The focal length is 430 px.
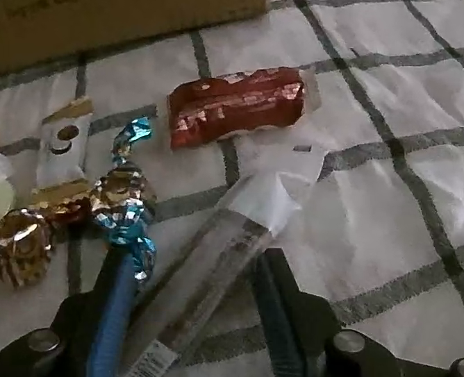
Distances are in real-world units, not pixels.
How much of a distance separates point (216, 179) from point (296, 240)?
37 mm

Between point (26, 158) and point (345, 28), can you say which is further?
point (345, 28)

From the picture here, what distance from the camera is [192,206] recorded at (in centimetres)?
14.8

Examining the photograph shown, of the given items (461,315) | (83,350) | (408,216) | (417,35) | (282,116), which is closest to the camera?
(83,350)

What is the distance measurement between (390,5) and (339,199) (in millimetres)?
124

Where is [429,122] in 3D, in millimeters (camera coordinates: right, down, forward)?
(78, -24, 155)

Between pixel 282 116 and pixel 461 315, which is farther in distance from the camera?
pixel 282 116

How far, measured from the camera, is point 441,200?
0.134 m

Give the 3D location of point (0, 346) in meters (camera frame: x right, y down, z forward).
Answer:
(-0.077, 0.056, 0.124)

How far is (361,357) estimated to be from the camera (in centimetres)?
7.8

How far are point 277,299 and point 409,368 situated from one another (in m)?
0.036

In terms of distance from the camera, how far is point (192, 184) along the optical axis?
0.153 metres

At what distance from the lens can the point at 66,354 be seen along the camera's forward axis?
76 millimetres

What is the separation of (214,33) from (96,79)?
6.2 centimetres

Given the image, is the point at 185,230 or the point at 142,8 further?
the point at 142,8

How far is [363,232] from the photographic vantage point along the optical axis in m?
0.134

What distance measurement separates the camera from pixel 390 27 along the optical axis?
0.626 ft

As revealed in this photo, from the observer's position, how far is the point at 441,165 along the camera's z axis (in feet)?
0.466

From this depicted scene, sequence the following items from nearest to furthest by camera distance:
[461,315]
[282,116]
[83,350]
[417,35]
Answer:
[83,350] → [461,315] → [282,116] → [417,35]

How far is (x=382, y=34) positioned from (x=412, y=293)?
12.7 cm

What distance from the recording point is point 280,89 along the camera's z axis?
0.153m

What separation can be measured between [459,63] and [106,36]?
0.559ft

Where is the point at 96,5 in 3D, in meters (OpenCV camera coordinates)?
(-0.063, -0.085, 0.180)
